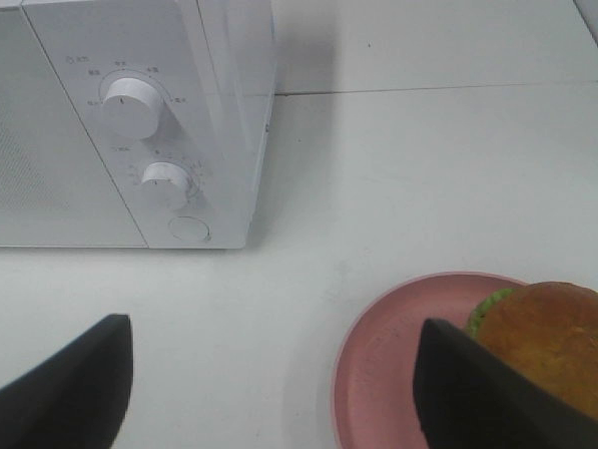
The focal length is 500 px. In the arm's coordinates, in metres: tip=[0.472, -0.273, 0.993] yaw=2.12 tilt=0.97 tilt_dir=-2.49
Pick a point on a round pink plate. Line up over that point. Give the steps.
Round pink plate: pixel (378, 392)
Where the gripper would land: below the image
Error right in the image ~ 0.042 m
Error up in the image ~ 0.062 m
Image right, in the arm's axes = (cos(yaw), sin(yaw)) = (cos(2.12), sin(2.12)) = (-0.522, 0.853)
Image up, in the arm's axes = (-sin(yaw), cos(yaw)) = (-0.853, -0.522)
Move = error right * image right + error up * image up = 0.042 * (-0.522, 0.853) + 0.062 * (-0.853, -0.522) = (-0.075, 0.003) m
Target = tip + move = (0.472, -0.273) + (-0.075, 0.003) = (0.397, -0.270) m
Distance to move = sqrt((-0.075)**2 + 0.003**2) = 0.075 m
Already lined up (within 0.02 m)? 0.075 >= 0.02, so no
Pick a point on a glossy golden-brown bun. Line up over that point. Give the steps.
Glossy golden-brown bun: pixel (548, 336)
Where the gripper would land: below the image
Error right in the image ~ 0.131 m
Error up in the image ~ 0.062 m
Image right, in the arm's axes = (cos(yaw), sin(yaw)) = (cos(2.12), sin(2.12)) = (-0.522, 0.853)
Image up, in the arm's axes = (-sin(yaw), cos(yaw)) = (-0.853, -0.522)
Move = error right * image right + error up * image up = 0.131 * (-0.522, 0.853) + 0.062 * (-0.853, -0.522) = (-0.121, 0.079) m
Target = tip + move = (0.472, -0.273) + (-0.121, 0.079) = (0.351, -0.194) m
Distance to move = sqrt((-0.121)**2 + 0.079**2) = 0.145 m
Already lined up (within 0.02 m)? 0.145 >= 0.02, so no
